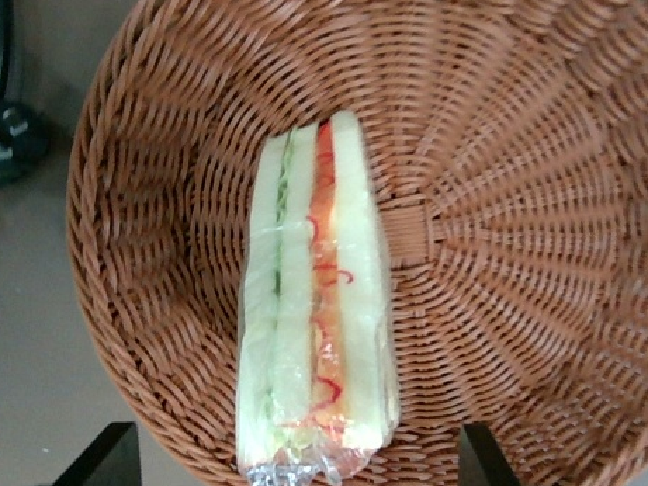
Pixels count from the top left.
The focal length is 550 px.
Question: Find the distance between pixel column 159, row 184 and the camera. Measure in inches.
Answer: 10.6 in

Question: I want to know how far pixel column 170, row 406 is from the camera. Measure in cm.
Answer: 26.2 cm

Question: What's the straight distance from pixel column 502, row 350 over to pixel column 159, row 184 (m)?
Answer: 0.189 m

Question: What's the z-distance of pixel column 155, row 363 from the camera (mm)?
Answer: 264 mm

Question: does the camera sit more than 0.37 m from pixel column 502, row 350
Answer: no

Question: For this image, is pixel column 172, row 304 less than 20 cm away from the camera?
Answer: no

